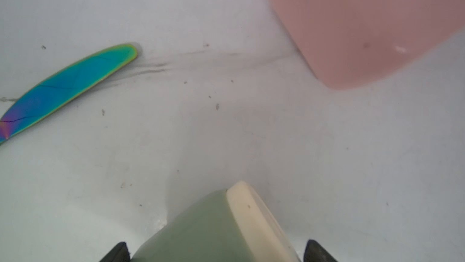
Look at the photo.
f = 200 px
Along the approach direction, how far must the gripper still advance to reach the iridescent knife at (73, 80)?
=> 59mm
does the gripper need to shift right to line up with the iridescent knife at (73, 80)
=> no
